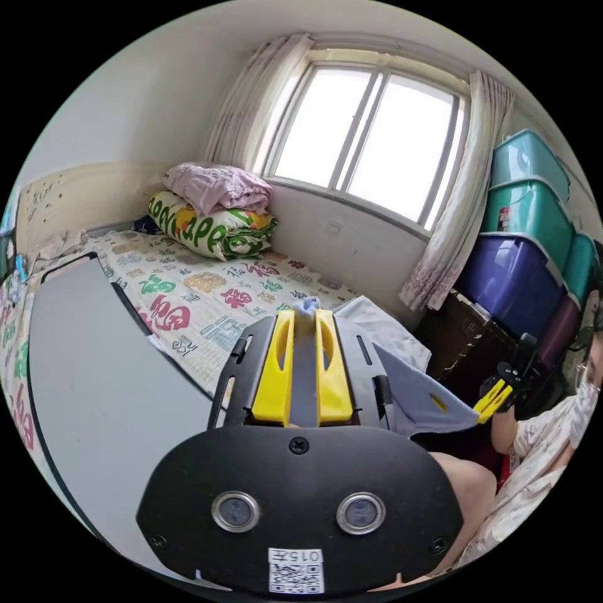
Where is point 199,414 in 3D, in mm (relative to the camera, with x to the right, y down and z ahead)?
(-271, 274, 351)

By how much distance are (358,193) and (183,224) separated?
1.541m

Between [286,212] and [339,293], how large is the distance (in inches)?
34.38

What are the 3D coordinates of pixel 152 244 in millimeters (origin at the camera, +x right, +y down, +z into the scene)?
(-1258, -522, 1065)

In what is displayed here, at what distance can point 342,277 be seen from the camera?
152.2 cm

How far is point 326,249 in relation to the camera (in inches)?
58.37

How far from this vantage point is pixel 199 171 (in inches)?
38.15

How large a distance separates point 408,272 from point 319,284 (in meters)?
0.739

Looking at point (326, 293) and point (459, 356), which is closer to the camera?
point (459, 356)

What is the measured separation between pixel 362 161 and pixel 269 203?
992 mm

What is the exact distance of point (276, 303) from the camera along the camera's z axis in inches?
37.85

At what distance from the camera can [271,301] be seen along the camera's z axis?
3.117ft

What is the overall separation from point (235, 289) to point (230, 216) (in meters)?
0.586

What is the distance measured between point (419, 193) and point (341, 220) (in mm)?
803

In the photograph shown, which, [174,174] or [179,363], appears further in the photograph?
[174,174]

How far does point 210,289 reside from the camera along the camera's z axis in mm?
847

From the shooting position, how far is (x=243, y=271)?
1168mm

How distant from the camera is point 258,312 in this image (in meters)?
0.830

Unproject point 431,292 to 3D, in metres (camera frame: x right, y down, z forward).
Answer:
(0.910, -0.109, 1.075)

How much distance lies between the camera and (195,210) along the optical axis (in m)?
1.024

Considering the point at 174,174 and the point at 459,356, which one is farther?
the point at 174,174

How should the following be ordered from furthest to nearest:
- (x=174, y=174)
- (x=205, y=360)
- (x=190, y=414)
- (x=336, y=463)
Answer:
(x=174, y=174)
(x=205, y=360)
(x=190, y=414)
(x=336, y=463)

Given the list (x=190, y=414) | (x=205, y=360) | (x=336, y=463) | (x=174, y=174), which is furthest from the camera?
(x=174, y=174)
